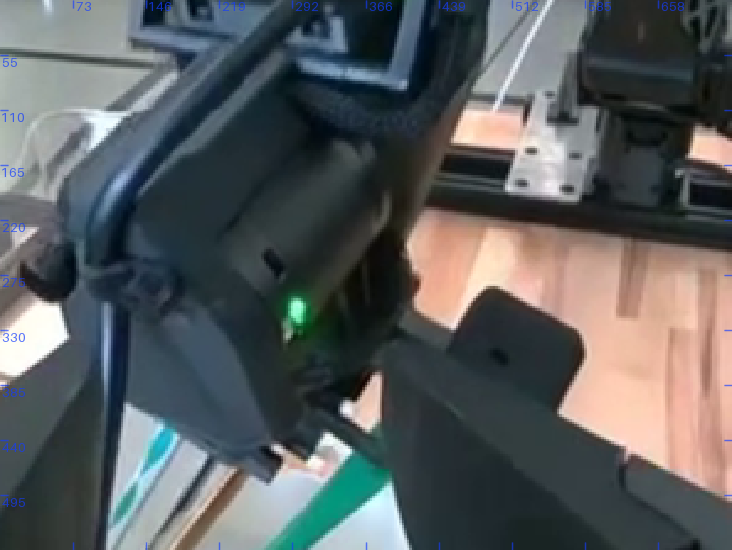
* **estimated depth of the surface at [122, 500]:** 361 mm
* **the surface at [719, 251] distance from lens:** 645 mm
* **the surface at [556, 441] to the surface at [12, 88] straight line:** 3172 mm
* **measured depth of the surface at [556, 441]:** 84 mm
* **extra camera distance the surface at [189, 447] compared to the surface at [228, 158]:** 188 mm
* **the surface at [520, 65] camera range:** 3120 mm
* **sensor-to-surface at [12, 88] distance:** 2936 mm
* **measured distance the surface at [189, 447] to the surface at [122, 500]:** 35 mm
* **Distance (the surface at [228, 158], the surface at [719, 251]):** 524 mm
